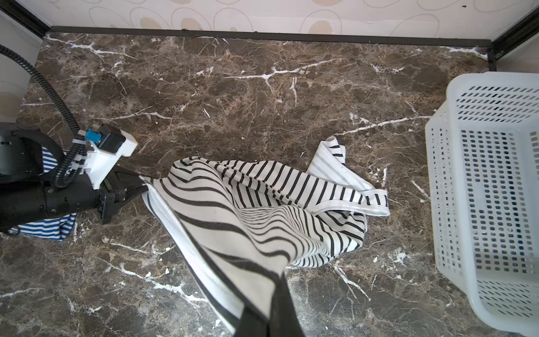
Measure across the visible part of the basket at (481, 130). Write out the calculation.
Physical size ≈ 34.3 cm
Edge pixels: (482, 73), (482, 320)
Size in pixels = 320 − 73 = 247 px
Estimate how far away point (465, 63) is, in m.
0.425
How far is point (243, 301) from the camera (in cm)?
6.6
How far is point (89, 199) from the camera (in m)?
0.299
